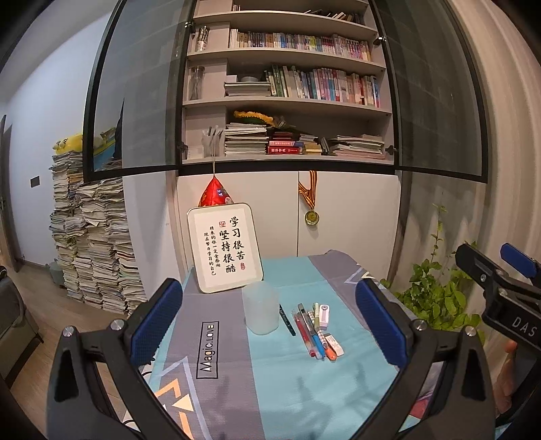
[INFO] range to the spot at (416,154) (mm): 778
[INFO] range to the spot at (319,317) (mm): 414
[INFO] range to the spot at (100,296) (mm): 970
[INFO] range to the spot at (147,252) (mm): 823
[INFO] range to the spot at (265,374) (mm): 289
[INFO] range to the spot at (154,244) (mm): 815
